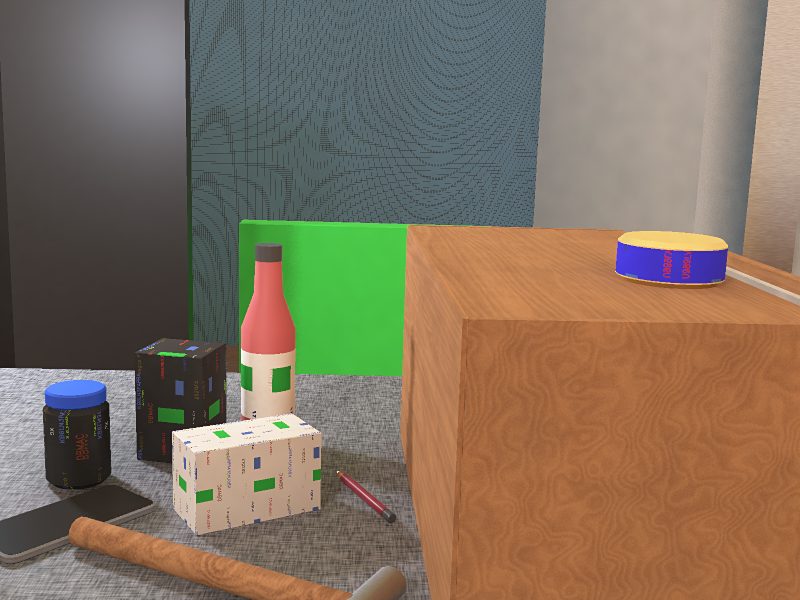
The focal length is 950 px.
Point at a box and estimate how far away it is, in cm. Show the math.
Pixel: (177, 392)
Edges: (135, 401), (226, 399)
Apparent size = sqrt((226 - 135)^2 + (401 - 399)^2) = 91 px
True size: about 9.8 cm
Depth = focal length * true size / apparent size = 950 * 9.8 / 91 = 102.3 cm
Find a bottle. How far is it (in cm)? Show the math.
Pixel: (267, 342)
Edges: (241, 332), (294, 332)
Apparent size = 294 - 241 = 53 px
True size: about 5.7 cm
Depth = focal length * true size / apparent size = 950 * 5.7 / 53 = 102.2 cm
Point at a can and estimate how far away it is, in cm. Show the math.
Pixel: (671, 259)
Edges: (617, 255), (725, 264)
Apparent size = sqrt((725 - 617)^2 + (264 - 255)^2) = 108 px
True size: about 8.1 cm
Depth = focal length * true size / apparent size = 950 * 8.1 / 108 = 71.2 cm
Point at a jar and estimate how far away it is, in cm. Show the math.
Pixel: (76, 434)
Edges: (75, 380), (78, 488)
Apparent size = sqrt((78 - 75)^2 + (488 - 380)^2) = 108 px
True size: about 10.7 cm
Depth = focal length * true size / apparent size = 950 * 10.7 / 108 = 94.1 cm
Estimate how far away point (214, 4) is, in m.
3.672
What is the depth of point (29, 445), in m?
1.057
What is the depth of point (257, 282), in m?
1.033
